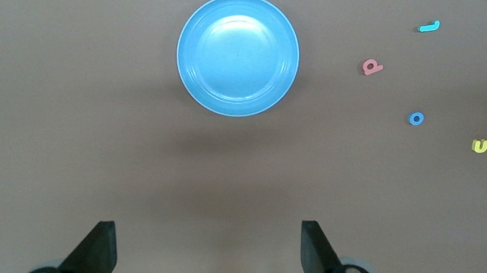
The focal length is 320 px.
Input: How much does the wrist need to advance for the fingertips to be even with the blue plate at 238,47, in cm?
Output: 37.0 cm
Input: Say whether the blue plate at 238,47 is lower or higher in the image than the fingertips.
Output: Higher
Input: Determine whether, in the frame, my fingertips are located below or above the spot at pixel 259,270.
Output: Above
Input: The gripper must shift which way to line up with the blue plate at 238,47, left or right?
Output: Right
